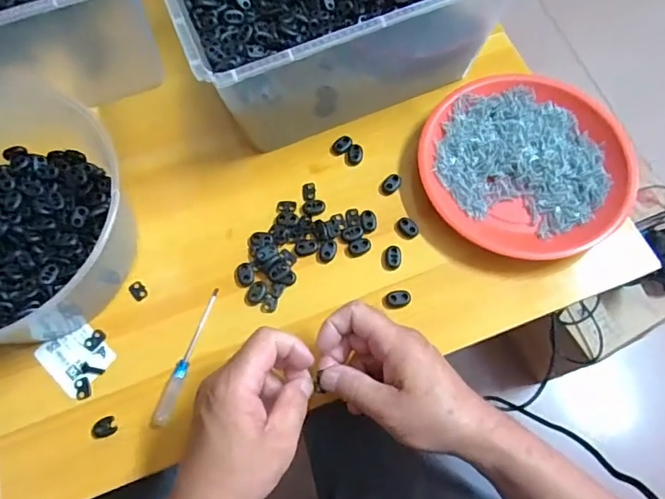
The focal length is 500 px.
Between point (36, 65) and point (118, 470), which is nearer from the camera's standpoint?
point (118, 470)

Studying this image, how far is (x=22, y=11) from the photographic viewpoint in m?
0.413

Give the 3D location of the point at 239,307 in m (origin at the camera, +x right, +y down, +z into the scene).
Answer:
(-0.085, 0.053, 0.455)

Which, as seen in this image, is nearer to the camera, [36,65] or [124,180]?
[124,180]

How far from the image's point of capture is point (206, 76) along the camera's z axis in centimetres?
38.1

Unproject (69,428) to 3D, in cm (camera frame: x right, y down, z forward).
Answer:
(-22.1, 15.0, 41.9)

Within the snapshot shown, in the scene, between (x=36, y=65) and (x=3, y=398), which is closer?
(x=3, y=398)

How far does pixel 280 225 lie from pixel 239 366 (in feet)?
0.586

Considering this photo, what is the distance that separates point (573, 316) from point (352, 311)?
47.9 cm

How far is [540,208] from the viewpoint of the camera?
477mm

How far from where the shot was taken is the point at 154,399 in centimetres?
43.1

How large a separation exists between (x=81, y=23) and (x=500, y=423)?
0.602m

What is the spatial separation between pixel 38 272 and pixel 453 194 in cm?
38.4

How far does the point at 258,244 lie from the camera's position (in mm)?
471

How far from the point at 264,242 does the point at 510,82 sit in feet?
0.981

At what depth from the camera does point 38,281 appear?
43.5 centimetres

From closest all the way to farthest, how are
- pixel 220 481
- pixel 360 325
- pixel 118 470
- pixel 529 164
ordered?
pixel 220 481 < pixel 360 325 < pixel 118 470 < pixel 529 164

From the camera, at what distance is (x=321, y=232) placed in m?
0.476

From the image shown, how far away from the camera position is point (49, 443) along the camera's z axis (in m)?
0.413

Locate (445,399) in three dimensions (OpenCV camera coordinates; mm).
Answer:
(77, 102, 339)

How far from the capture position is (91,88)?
0.591 meters

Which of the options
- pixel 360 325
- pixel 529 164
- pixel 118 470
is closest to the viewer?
pixel 360 325

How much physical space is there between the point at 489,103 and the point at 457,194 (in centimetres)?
10.7
